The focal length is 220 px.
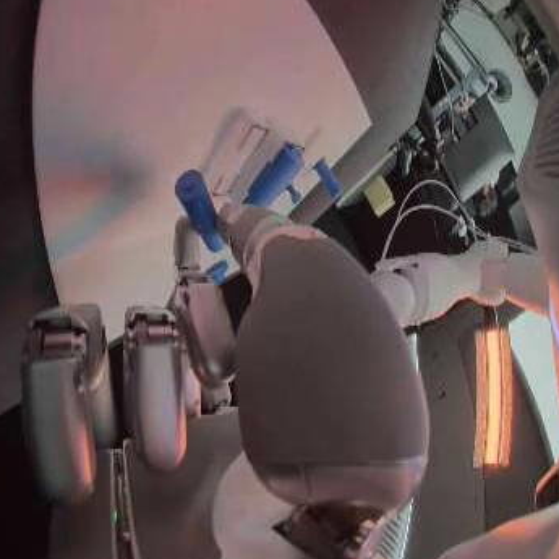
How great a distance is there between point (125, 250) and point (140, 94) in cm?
10.7

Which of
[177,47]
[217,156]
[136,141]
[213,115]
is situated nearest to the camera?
[177,47]

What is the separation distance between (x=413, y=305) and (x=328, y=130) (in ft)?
0.973

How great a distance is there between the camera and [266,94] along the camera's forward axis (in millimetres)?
124

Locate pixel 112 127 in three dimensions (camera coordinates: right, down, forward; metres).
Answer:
(-0.070, -0.055, 0.068)

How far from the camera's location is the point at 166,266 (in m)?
0.217

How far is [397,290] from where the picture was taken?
0.366 m

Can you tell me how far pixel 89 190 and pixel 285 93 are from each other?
135mm

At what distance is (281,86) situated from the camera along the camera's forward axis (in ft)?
0.415

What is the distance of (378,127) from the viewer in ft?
1.164

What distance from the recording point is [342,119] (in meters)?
0.228

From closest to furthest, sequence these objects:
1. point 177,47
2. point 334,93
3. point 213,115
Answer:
point 177,47 < point 213,115 < point 334,93

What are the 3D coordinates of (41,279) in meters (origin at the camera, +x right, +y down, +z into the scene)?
(-0.152, -0.001, 0.085)

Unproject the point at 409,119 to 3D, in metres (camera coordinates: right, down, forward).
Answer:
(0.354, -0.329, 0.476)

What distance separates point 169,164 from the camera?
113 mm

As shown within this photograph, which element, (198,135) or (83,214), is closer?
(83,214)

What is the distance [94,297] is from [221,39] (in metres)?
0.190

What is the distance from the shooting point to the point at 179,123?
3.78 inches

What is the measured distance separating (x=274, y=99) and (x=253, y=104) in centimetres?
1.9

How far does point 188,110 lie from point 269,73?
0.054 m

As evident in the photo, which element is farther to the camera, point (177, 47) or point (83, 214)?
point (83, 214)

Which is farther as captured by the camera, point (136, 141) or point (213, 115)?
point (213, 115)

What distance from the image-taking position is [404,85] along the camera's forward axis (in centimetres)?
26.9
